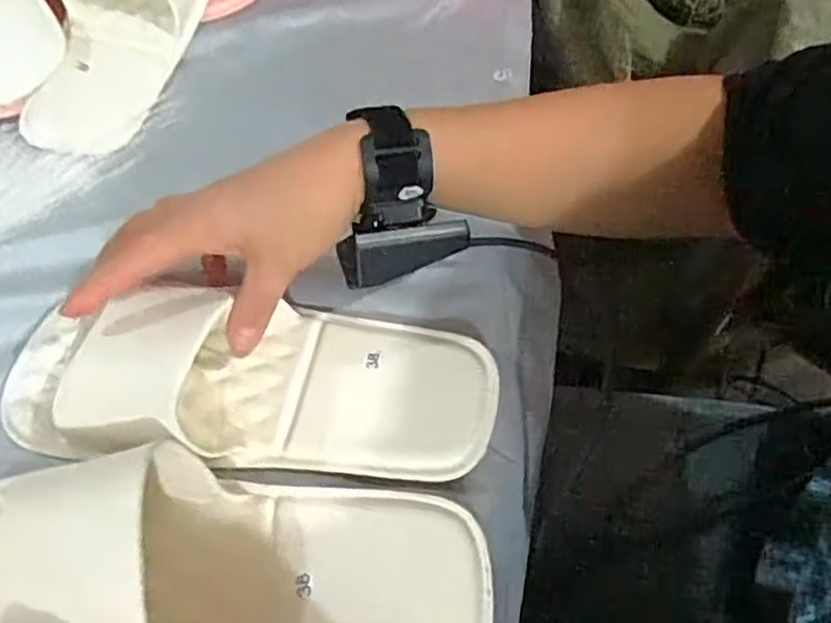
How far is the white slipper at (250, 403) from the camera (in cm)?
38.8
